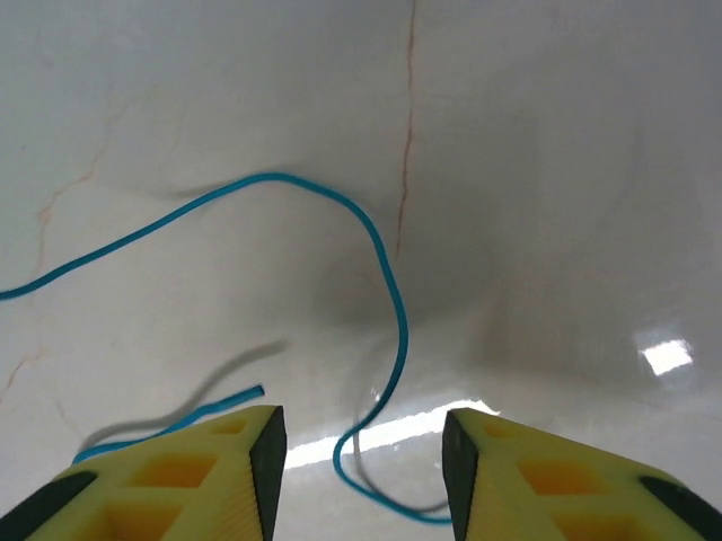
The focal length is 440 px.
Measured from the camera, point (544, 253) is 9.7 cm away.
Point (219, 389) and point (235, 44) are 9.0 cm apart.
Looking through the camera, point (269, 433) is about 8.1 cm away.
The distance separating point (504, 138) and point (544, 253) is roughly 2.6 cm.
distance from point (269, 433) to point (669, 251) is roughly 8.8 cm
The range from the camera to point (355, 82) is 9.7 cm.
